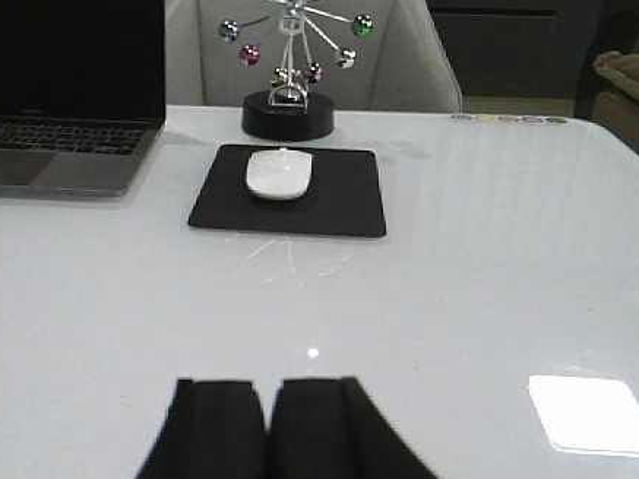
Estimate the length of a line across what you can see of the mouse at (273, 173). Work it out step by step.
Physical size ≈ 5.7 cm
Endpoints: (246, 173), (310, 173)
Apparent size = 310 − 246 = 64 px
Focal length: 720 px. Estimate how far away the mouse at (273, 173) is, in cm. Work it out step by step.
Distance from the camera = focal length × physical size / apparent size = 720 × 5.7 / 64 = 64.1 cm
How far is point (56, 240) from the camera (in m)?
0.563
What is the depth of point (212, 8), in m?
1.043
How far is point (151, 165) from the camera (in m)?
0.709
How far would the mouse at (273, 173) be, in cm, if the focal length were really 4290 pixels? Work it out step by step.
Distance from the camera = focal length × physical size / apparent size = 4290 × 5.7 / 64 = 382.1 cm
